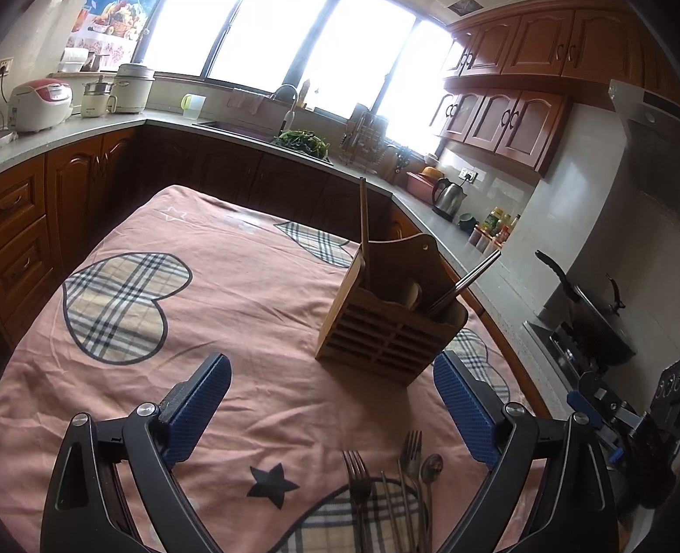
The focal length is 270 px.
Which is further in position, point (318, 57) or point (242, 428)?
point (318, 57)

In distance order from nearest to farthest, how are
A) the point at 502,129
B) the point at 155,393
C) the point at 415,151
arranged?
the point at 155,393
the point at 502,129
the point at 415,151

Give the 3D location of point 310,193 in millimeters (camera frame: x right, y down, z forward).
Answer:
(-152, -435, 1359)

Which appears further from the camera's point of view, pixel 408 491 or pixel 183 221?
pixel 183 221

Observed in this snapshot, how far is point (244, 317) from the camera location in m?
0.329

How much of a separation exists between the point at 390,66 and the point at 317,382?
223.2 centimetres

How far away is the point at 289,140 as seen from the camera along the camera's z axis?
1.405m

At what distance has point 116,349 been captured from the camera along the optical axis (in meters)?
0.199

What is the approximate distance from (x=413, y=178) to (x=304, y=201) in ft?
2.732

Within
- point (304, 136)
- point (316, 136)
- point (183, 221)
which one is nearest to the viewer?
point (183, 221)

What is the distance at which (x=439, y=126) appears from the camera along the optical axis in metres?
1.593

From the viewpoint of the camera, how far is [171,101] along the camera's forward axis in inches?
52.91

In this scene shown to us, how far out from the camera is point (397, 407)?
31.2cm

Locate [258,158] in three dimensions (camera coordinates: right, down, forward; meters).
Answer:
(-0.404, -0.589, 1.214)

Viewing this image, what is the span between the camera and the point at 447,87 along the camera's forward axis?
1489mm

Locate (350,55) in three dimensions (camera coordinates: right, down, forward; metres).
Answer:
(0.101, -1.668, 1.539)

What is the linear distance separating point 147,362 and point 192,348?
5.6 cm

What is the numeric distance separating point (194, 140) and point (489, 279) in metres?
1.452

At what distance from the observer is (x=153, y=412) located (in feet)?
0.200

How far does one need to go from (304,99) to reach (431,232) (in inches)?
51.43

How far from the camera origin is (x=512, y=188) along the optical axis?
1.245 m

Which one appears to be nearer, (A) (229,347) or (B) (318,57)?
(A) (229,347)

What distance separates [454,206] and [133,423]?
169.8cm
